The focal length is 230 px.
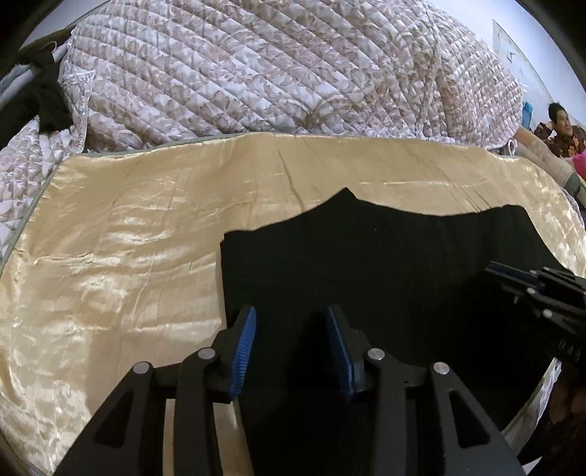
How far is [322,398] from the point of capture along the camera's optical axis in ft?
0.319

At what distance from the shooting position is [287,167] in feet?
0.901

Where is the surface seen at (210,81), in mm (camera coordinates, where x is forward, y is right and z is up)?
(300, -142, 305)

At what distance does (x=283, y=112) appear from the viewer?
361 mm

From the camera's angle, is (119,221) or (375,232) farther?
(119,221)

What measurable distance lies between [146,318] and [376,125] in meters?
0.535

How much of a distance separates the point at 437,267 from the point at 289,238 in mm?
123

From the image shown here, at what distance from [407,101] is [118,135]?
2.061 ft

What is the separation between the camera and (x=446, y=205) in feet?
0.766

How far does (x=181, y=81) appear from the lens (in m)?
0.285

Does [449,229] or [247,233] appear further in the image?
[449,229]

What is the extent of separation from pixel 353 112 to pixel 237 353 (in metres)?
0.475

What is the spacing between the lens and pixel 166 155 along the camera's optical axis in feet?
0.986

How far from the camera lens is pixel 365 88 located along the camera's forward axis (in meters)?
0.340

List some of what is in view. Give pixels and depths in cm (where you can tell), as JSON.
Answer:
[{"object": "black pants", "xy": [385, 263], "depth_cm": 15.3}, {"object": "person", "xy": [560, 128]}, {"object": "shiny gold cloth", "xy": [121, 249], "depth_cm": 17.7}]

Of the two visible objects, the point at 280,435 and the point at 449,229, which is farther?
the point at 449,229

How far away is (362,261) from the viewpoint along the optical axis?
0.153 meters

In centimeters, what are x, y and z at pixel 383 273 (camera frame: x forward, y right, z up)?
(14.8, 6.6, -1.6)
